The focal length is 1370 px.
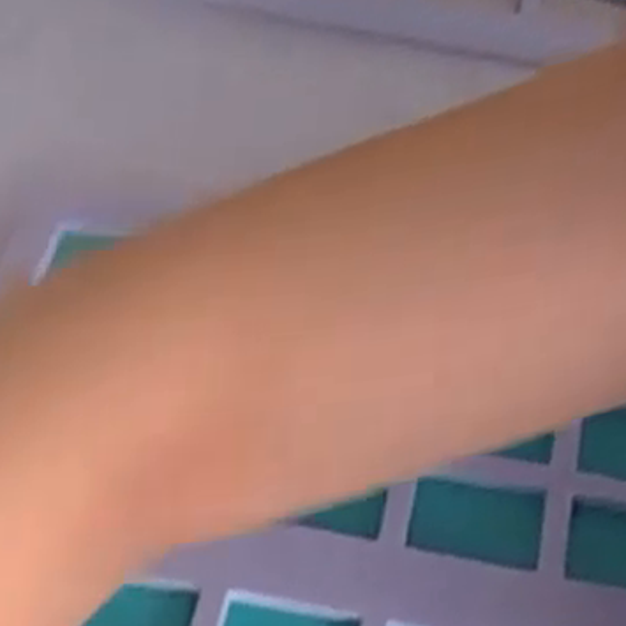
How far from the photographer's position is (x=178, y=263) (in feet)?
0.94

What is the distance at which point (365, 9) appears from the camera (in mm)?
769

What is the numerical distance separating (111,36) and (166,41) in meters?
0.04

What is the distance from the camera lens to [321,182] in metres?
0.29

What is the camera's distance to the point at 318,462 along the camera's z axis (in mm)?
292

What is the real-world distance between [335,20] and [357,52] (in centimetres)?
2.1

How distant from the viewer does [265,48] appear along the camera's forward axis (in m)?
0.77

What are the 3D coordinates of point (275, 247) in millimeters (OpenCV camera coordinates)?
(-8, -14, 284)

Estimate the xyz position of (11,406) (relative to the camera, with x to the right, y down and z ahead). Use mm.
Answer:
(-61, 19, 275)

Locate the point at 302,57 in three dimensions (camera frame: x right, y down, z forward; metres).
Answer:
(-0.006, -0.146, 0.775)

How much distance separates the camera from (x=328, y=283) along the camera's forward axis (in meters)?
0.28

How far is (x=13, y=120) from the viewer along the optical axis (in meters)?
0.82

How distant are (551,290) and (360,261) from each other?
0.129 feet

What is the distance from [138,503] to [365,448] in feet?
0.16

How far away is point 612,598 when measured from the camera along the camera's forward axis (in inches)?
21.79

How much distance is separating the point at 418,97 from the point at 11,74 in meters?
0.24

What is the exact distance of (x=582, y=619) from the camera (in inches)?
21.62
